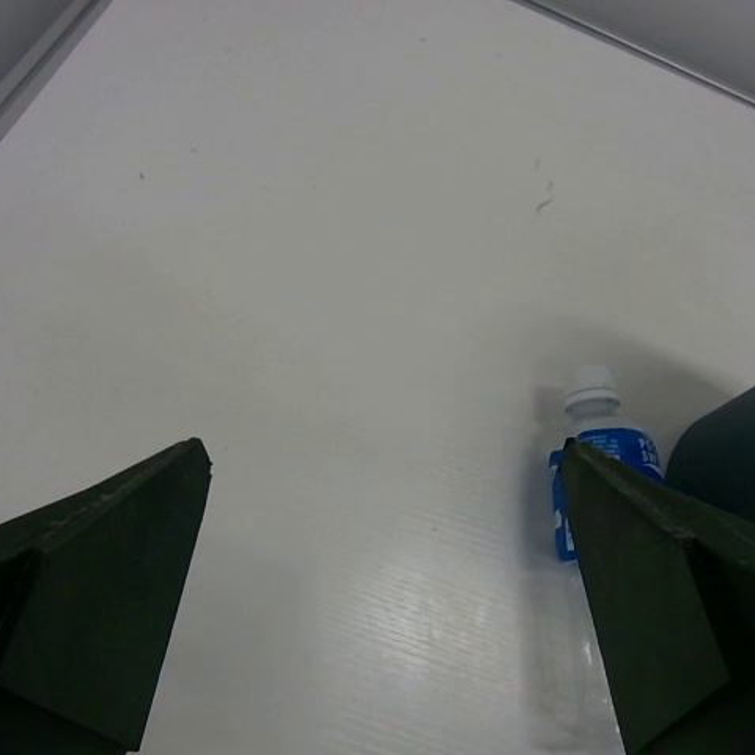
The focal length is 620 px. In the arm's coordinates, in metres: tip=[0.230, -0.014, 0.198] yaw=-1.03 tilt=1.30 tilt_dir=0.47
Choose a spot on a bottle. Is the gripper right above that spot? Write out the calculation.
Bottle: at (598, 425)
Where the gripper would land: (301, 564)
Offset right in the image: about 0.172 m
Offset up in the image: about 0.082 m
Image right, in the arm's axes = (cos(yaw), sin(yaw)) = (cos(-1.03), sin(-1.03)) = (0.515, -0.857)
Image up, in the arm's axes = (-sin(yaw), cos(yaw)) = (0.857, 0.515)
Move = offset right * image right + offset up * image up = 0.172 * (0.515, -0.857) + 0.082 * (0.857, 0.515) = (0.159, -0.105) m
Goal = tip + move = (0.230, -0.014) + (0.159, -0.105) = (0.389, -0.119) m
Length of the move = sqrt(0.159^2 + (-0.105)^2) = 0.191 m
Lined up (within 0.02 m)? 0.191 >= 0.02, so no
